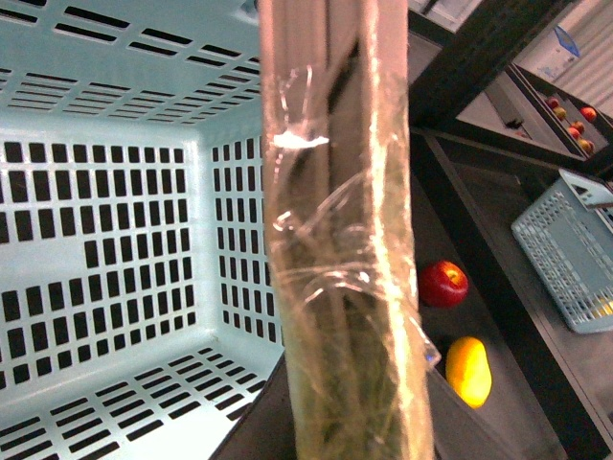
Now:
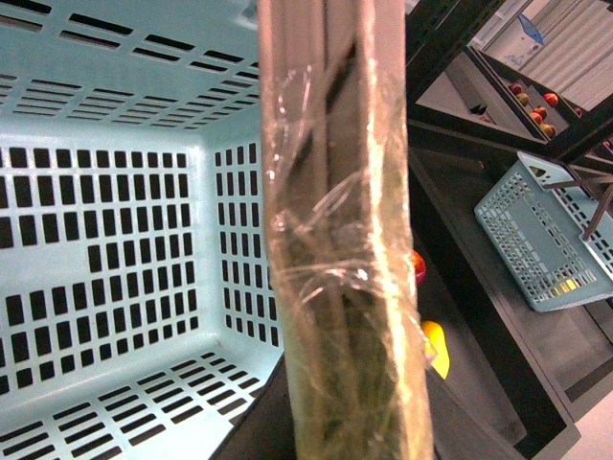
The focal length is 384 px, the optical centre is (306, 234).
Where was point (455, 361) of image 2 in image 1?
[496, 381]
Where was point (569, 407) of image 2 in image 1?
[611, 432]
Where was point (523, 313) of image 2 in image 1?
[563, 334]
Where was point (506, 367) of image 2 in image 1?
[546, 388]
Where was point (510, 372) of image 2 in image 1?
[551, 394]
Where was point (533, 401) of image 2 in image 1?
[576, 425]
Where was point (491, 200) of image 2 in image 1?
[530, 218]
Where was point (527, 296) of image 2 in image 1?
[565, 316]
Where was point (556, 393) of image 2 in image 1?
[599, 417]
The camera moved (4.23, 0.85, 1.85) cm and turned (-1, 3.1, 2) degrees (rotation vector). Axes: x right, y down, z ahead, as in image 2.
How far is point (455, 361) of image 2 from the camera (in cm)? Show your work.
Match in image 1: (496, 381)
Lens distortion: small
Corrected for the turn = (496, 381) rotated by (1, -3.1, -2) degrees = (474, 364)
Shift in x = 474 - 455 = 19 px
Pixels from centre = 474 - 306 = 168 px
Depth = (focal length × move right - pixels from centre × move ahead) / shift = (384 × 4.23 - 168 × 1.85) / 19 = (1624.32 - 310.8) / 19 = 1313.52 / 19 = 69.1 cm
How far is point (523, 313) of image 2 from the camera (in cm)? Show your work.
Match in image 1: (563, 334)
Lens distortion: small
Corrected for the turn = (563, 334) rotated by (1, -3.1, -2) degrees = (536, 315)
Shift in x = 536 - 523 = 13 px
Pixels from centre = 536 - 306 = 230 px
Depth = (focal length × move right - pixels from centre × move ahead) / shift = (384 × 4.23 - 230 × 1.85) / 13 = (1624.32 - 425.5) / 13 = 1198.82 / 13 = 92.2 cm
